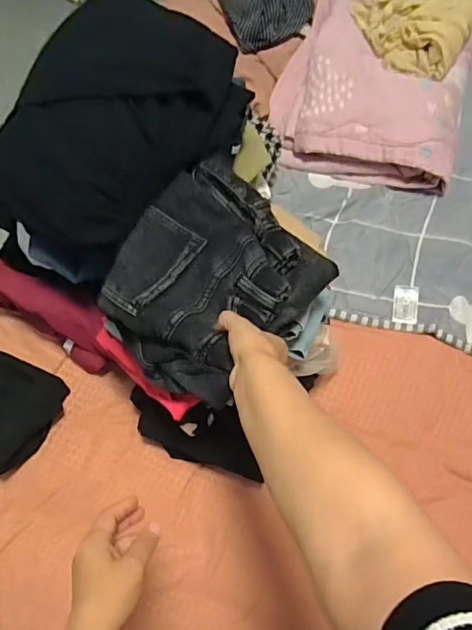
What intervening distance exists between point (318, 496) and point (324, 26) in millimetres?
993

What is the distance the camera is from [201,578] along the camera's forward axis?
2.263 feet

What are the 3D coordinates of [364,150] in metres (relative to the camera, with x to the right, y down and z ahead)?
(0.235, -0.297, 0.937)

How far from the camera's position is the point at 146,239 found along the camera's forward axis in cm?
60.4

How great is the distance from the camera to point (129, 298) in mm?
567

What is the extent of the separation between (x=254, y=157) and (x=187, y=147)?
0.682 feet

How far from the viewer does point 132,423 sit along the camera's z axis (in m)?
0.796

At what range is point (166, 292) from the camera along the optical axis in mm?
581

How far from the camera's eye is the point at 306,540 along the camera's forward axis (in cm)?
32.2

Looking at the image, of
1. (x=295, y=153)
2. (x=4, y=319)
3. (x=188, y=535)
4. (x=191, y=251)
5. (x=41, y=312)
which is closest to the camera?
(x=191, y=251)

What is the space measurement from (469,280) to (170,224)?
22.61 inches

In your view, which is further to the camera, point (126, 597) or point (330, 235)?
point (330, 235)

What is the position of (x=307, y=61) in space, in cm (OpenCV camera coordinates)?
(13.6, -48.8, 100.9)

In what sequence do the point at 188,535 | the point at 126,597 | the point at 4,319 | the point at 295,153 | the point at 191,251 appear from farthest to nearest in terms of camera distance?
the point at 295,153 → the point at 4,319 → the point at 188,535 → the point at 191,251 → the point at 126,597

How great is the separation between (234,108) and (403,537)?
562mm

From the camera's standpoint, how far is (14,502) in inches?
29.26

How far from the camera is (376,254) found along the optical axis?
908mm

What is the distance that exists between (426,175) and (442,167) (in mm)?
31

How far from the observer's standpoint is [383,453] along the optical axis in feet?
2.566

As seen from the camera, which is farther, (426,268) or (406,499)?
(426,268)

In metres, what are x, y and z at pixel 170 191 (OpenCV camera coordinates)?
(-0.083, -0.151, 0.621)

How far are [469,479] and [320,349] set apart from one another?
12.70 inches

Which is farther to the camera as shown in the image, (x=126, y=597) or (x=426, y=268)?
(x=426, y=268)
